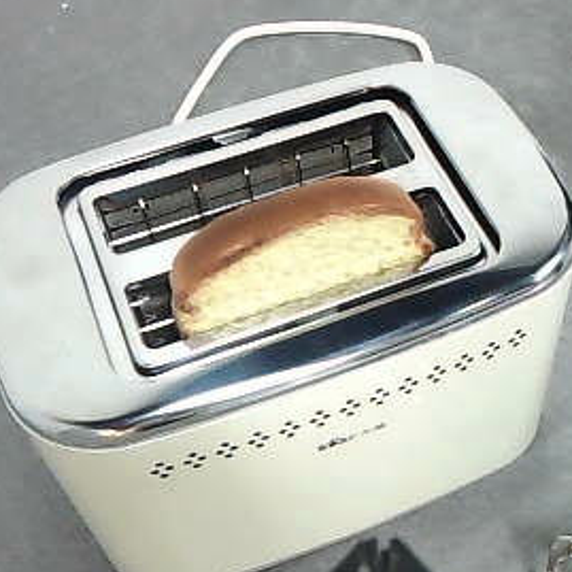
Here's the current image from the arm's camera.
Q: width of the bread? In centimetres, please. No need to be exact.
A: 4 centimetres wide.
